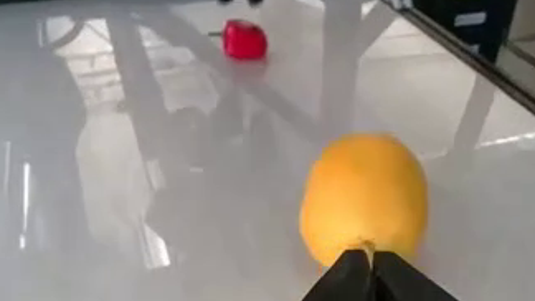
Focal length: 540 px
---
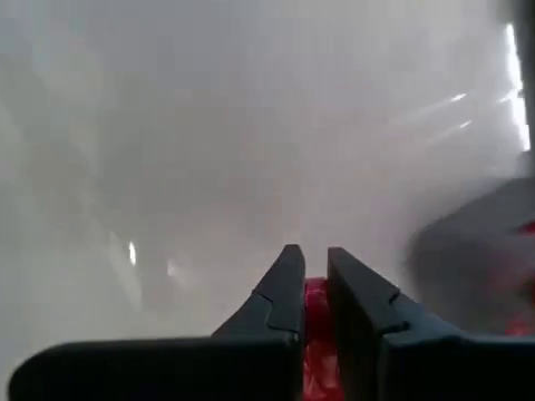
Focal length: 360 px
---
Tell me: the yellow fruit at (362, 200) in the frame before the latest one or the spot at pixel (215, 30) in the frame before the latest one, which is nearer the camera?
The yellow fruit at (362, 200) in the frame before the latest one is the nearer one.

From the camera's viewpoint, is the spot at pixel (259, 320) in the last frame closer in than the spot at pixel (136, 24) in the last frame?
yes

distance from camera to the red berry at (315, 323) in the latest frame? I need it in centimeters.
9.0 cm from the camera.

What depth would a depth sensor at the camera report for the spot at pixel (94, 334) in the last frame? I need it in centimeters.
Around 17.3 cm.

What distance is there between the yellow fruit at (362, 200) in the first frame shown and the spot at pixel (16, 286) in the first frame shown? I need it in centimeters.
That's roughly 15.2 cm.

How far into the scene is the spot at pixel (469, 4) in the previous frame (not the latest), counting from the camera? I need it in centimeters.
I'd say 63.7 cm.

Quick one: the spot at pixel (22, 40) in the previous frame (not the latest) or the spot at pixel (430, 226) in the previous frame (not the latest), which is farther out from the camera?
It's the spot at pixel (22, 40) in the previous frame (not the latest).

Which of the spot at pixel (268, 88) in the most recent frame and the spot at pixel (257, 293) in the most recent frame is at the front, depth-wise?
The spot at pixel (257, 293) in the most recent frame, it seems.

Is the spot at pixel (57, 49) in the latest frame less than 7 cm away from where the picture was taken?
no

